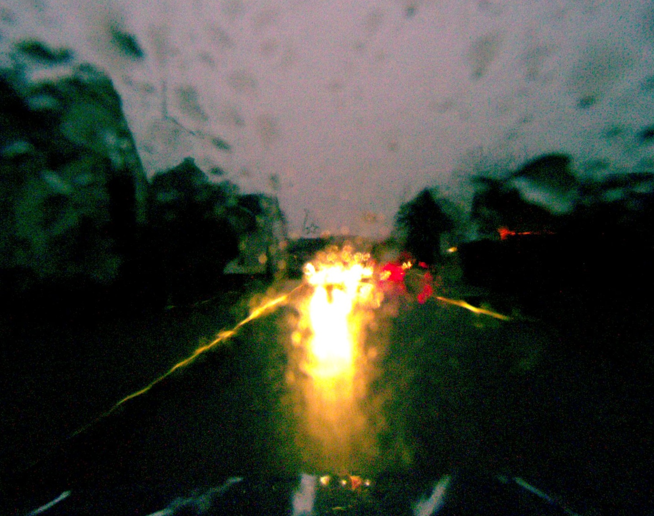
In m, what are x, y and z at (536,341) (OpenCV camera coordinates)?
(4.89, 1.97, 9.69)

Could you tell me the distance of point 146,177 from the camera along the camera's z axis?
2053cm

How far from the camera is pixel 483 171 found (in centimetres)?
3300

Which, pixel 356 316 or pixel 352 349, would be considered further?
pixel 356 316

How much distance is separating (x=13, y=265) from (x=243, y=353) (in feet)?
30.8

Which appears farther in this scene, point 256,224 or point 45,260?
point 256,224

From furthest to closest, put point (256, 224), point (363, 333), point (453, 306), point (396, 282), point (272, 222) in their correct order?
point (272, 222) > point (256, 224) > point (396, 282) > point (453, 306) > point (363, 333)

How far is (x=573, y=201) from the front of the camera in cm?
3890

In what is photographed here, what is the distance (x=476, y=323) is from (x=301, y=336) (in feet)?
18.6

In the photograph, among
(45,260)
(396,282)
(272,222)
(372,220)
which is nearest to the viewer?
(45,260)

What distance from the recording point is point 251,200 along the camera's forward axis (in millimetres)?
51903

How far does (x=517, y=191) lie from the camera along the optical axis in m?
35.3

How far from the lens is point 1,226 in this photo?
12.5 metres

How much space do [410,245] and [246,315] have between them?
227 ft

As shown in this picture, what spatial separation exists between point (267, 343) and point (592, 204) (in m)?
38.8

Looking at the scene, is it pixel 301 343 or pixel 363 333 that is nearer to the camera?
pixel 301 343

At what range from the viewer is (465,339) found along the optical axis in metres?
9.78

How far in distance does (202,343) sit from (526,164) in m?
30.4

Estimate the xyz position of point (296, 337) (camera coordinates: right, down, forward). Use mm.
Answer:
(-763, 1978, 9998)

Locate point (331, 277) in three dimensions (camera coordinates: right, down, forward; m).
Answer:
(0.28, 1.50, 30.50)

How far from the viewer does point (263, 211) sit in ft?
162

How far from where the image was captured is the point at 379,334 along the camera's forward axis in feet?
33.4

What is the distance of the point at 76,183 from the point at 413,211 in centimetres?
6792
